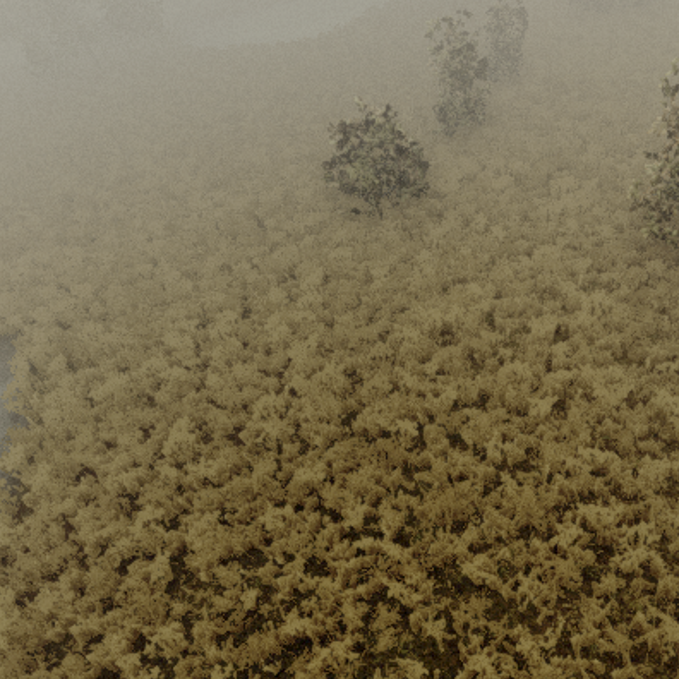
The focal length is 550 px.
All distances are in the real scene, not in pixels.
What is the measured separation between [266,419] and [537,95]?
65.0 ft

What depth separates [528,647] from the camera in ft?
19.7

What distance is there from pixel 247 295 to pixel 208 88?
24.9 meters

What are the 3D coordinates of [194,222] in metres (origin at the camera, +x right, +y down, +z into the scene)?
(-4.56, -3.72, 19.43)

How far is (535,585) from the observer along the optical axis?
692 centimetres

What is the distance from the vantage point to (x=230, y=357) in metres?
13.1

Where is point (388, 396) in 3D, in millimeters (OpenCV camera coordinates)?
(1053, 1217, 11161)

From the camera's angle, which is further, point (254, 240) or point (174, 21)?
point (174, 21)

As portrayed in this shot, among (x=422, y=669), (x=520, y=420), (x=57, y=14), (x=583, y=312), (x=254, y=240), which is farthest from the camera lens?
(x=57, y=14)

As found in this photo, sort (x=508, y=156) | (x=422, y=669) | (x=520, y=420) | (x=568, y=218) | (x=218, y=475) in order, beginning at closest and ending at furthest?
(x=422, y=669), (x=520, y=420), (x=218, y=475), (x=568, y=218), (x=508, y=156)

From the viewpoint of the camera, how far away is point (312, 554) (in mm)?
8628

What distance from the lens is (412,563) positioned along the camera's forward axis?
7.37 meters

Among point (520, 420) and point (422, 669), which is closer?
point (422, 669)

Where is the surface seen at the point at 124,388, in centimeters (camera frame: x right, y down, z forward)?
(-483, 122, 1348)

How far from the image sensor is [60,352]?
1463 cm

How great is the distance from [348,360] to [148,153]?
1948 cm

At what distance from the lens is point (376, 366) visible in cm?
1205

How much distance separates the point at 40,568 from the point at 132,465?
94.5 inches

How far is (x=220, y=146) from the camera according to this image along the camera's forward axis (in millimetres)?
26555

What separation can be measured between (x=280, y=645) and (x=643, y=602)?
5077 millimetres

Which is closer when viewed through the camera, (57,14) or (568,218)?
(568,218)

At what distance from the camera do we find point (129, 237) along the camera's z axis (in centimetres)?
1975
